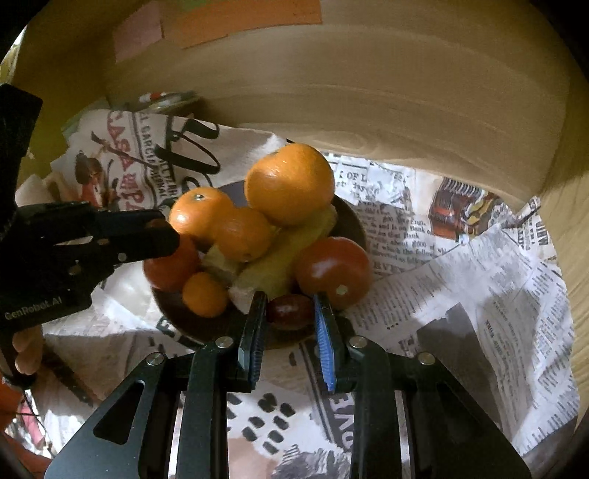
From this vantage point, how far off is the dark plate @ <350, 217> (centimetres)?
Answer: Approx. 20.7 centimetres.
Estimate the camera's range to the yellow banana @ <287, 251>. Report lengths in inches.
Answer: Approx. 6.3 inches.
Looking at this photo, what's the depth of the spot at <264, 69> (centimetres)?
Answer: Approx. 21.6 centimetres.
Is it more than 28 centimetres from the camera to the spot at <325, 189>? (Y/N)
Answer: N.
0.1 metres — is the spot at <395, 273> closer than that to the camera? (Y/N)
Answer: N.
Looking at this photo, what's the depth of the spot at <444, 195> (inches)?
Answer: Approx. 9.1 inches.
